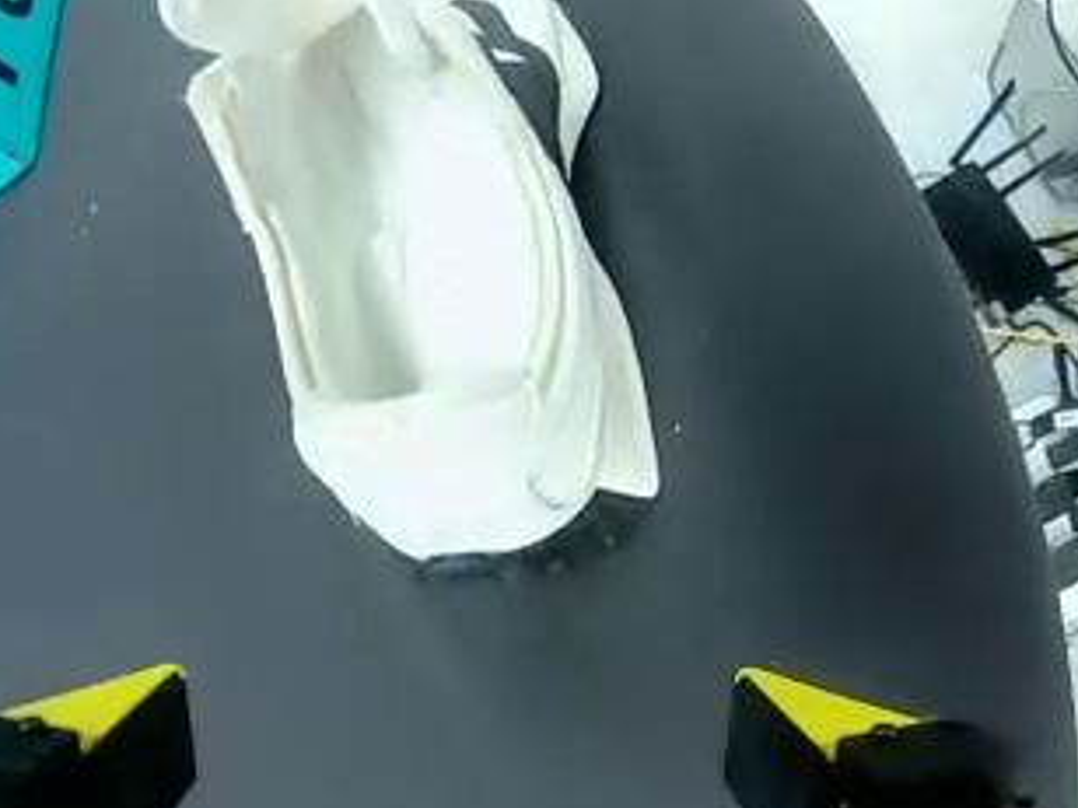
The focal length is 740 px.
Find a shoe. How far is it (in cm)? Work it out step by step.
Location: (376, 292)
Endpoints: (260, 270), (563, 174)
Apparent size = sqrt((563 - 260)^2 + (270 - 174)^2) = 318 px
True size ≈ 8.0 cm
Depth = focal length * true size / apparent size = 740 * 8.0 / 318 = 18.6 cm
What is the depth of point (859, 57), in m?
0.979
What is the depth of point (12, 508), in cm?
32.7
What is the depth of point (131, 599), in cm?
29.1
